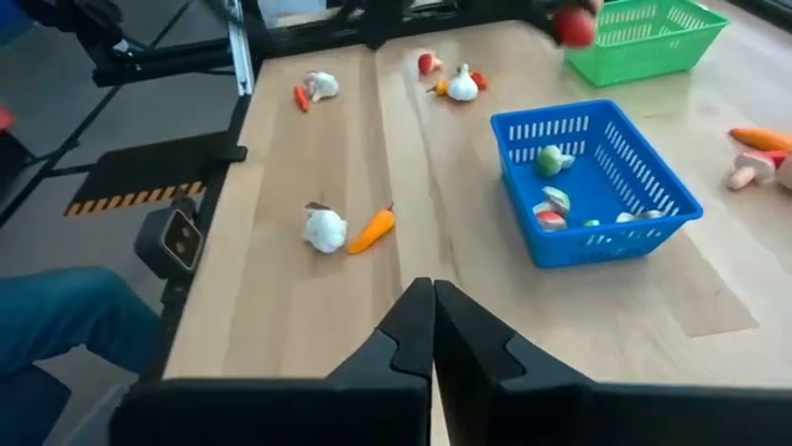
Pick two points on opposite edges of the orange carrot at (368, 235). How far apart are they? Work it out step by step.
Actual size ≈ 5.2 cm
Opposite edges: (351, 253), (392, 212)
Apparent size = sqrt((392 - 351)^2 + (253 - 212)^2) = 58 px
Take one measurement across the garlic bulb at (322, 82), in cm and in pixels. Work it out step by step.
Actual size ≈ 4.0 cm
Opposite edges: (307, 88), (335, 79)
Apparent size = sqrt((335 - 307)^2 + (88 - 79)^2) = 29 px
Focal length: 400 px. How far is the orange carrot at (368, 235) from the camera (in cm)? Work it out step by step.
Depth = focal length * actual size / apparent size = 400 * 5.2 / 58 = 35.9 cm
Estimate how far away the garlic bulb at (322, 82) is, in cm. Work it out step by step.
Depth = focal length * actual size / apparent size = 400 * 4.0 / 29 = 55.2 cm
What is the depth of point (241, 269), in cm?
35.6
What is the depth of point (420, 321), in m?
0.078
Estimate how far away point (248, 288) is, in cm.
34.1
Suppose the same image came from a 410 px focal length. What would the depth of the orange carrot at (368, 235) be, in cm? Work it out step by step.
Depth = focal length * actual size / apparent size = 410 * 5.2 / 58 = 36.8 cm
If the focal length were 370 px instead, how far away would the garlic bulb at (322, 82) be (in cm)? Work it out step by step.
Depth = focal length * actual size / apparent size = 370 * 4.0 / 29 = 51.0 cm
